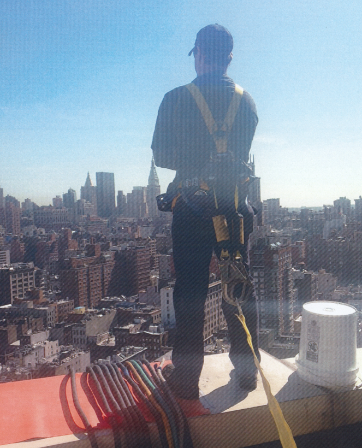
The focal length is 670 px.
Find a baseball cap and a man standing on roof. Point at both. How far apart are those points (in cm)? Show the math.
Baseball cap: pixel (214, 41), depth ≈ 323.5 cm
Man standing on roof: pixel (206, 193), depth ≈ 311.9 cm
Offset in the image plane ≈ 74.0 cm
Depth offset = 323.5 - 311.9 = 11.6 cm
Straight-line distance = √(offset in the image plane² + depth offset²) = √(74.0² + 11.6²) = 74.9 cm
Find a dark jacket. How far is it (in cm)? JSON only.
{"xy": [193, 130], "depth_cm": 318.3}
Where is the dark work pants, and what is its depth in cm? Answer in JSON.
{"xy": [194, 300], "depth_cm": 318.9}
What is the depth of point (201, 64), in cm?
327.4
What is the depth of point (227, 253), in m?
3.076
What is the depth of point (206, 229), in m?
3.173
